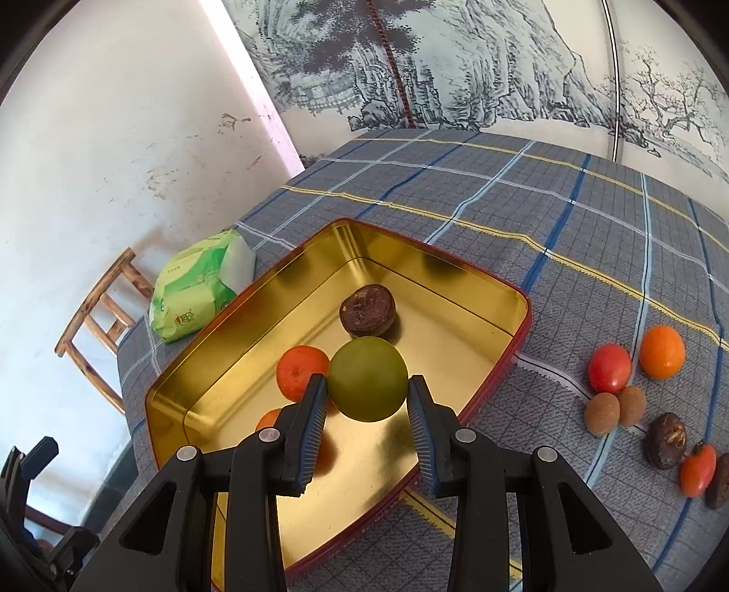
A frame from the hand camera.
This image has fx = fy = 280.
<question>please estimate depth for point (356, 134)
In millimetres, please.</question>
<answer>712 mm</answer>
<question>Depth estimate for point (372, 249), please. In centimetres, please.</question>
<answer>23.8 cm</answer>
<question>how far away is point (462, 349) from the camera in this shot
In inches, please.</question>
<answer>7.1 in</answer>
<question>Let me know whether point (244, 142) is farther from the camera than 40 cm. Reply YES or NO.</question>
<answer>YES</answer>
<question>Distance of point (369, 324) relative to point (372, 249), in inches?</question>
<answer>3.0 in</answer>
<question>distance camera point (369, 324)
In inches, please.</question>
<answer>7.6 in</answer>
